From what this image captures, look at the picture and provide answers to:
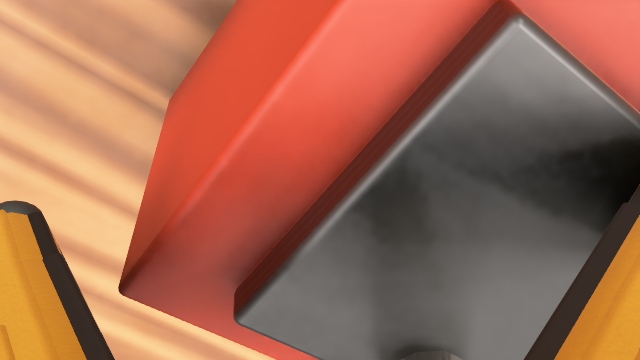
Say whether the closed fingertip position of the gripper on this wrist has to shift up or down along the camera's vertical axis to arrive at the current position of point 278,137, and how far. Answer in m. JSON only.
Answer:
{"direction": "up", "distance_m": 0.018}

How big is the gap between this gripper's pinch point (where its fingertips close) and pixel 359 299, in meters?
0.014

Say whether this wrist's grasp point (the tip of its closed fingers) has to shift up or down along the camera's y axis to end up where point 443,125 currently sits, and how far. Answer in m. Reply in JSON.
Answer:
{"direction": "up", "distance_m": 0.020}

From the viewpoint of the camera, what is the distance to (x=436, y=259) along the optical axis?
0.380 ft

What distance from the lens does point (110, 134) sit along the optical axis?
20.7cm

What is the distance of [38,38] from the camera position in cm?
18.6

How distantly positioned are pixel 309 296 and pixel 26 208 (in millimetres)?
57

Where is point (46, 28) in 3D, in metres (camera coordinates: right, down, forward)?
(-0.084, -0.047, 0.185)

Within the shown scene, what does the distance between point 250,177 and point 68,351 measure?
0.046 m

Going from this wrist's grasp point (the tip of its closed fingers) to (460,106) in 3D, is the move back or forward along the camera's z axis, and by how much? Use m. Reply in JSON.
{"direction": "back", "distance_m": 0.021}

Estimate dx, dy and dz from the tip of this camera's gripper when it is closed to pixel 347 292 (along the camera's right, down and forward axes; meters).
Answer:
(0.001, 0.012, 0.001)

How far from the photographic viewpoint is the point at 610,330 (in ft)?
0.224

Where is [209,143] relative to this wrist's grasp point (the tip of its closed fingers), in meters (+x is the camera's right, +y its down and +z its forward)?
(-0.026, -0.018, 0.005)

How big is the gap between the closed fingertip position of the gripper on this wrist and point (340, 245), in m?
0.006

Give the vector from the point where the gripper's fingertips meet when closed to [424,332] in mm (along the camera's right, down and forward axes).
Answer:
(18, 22, 10)

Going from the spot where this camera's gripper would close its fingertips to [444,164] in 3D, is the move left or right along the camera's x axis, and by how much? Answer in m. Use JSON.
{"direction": "right", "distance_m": 0.017}

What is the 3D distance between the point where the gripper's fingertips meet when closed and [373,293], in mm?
14

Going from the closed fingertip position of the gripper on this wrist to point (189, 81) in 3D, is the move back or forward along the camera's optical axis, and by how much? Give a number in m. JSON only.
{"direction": "forward", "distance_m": 0.065}

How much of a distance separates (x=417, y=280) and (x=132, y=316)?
17.6 centimetres

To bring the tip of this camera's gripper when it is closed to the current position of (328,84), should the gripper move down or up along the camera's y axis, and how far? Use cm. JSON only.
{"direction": "up", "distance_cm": 2.7}
